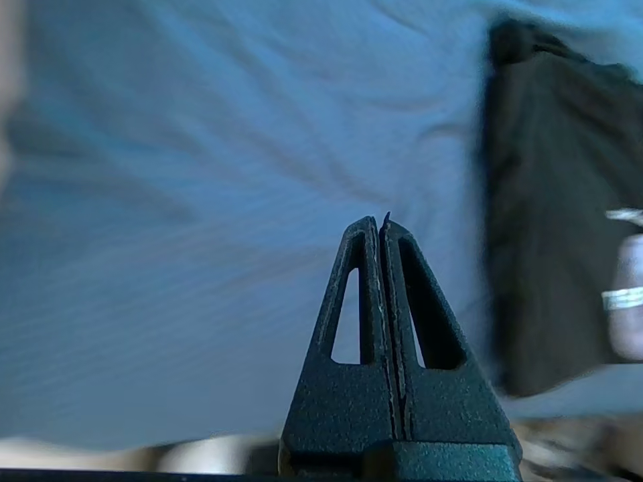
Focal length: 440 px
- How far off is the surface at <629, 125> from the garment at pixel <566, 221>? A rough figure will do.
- 4 inches
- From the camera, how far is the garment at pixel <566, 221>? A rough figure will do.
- 15 inches
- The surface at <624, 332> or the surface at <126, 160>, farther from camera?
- the surface at <624, 332>
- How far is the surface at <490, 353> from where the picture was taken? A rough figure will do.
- 15 inches
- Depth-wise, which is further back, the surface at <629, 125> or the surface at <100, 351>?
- the surface at <629, 125>
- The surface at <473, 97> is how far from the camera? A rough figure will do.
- 14 inches
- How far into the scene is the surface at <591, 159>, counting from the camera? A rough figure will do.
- 15 inches
